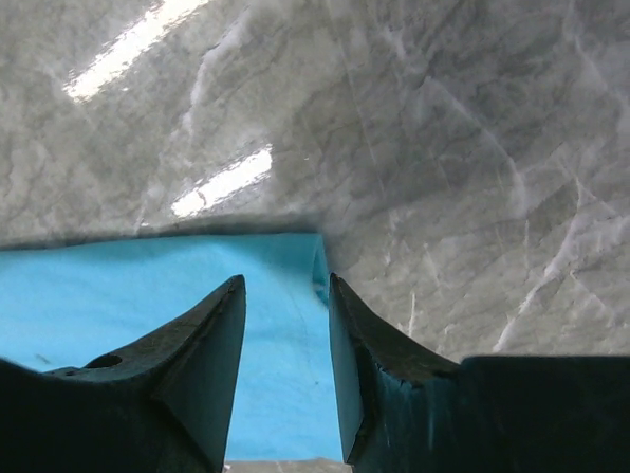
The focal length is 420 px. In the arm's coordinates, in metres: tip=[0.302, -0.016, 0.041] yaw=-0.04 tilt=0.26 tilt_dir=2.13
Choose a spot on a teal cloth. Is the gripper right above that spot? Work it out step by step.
Teal cloth: at (39, 309)
Spot straight below the gripper: (297, 238)
Error right in the picture ≈ -0.139 m
Error up in the picture ≈ -0.059 m
Picture right, in the arm's axes = (cos(yaw), sin(yaw)) = (cos(-0.04), sin(-0.04)) = (0.999, -0.040)
Picture up, in the arm's axes = (-sin(yaw), cos(yaw)) = (0.040, 0.999)
Move = error right · picture right + error up · picture up = -0.139 · (0.999, -0.040) + (-0.059) · (0.040, 0.999) = (-0.141, -0.053) m
New position = tip + move = (0.302, -0.016) + (-0.141, -0.053) = (0.161, -0.069) m
Length of the move = √((-0.141)² + (-0.053)²) = 0.151 m
Lined up (within 0.02 m)? 0.151 ≥ 0.02, so no
